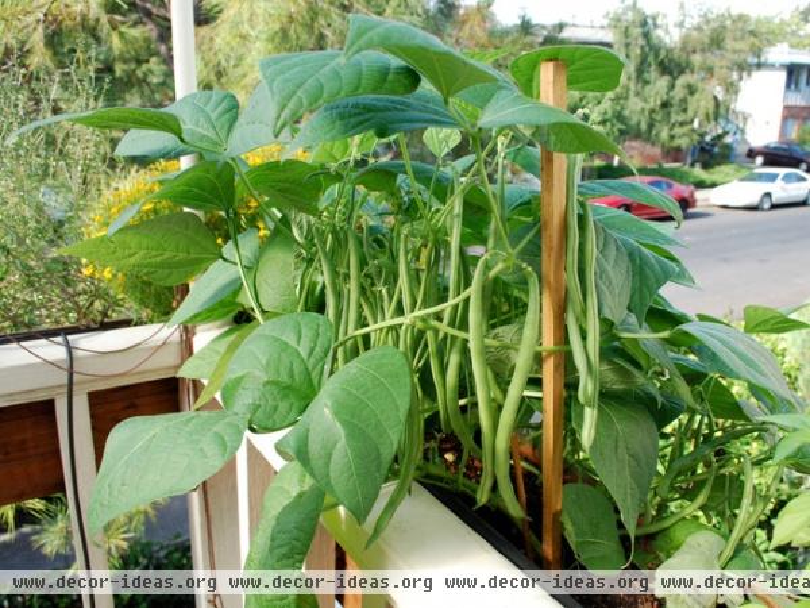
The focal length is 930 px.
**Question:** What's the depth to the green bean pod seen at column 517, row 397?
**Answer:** 0.549 metres

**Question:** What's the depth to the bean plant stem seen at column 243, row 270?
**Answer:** 0.689 metres

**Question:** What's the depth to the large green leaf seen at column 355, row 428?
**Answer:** 0.489 metres

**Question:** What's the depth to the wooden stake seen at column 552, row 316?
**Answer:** 0.556 metres

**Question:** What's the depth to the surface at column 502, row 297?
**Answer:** 0.696 metres

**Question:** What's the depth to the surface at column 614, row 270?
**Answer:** 0.553 metres

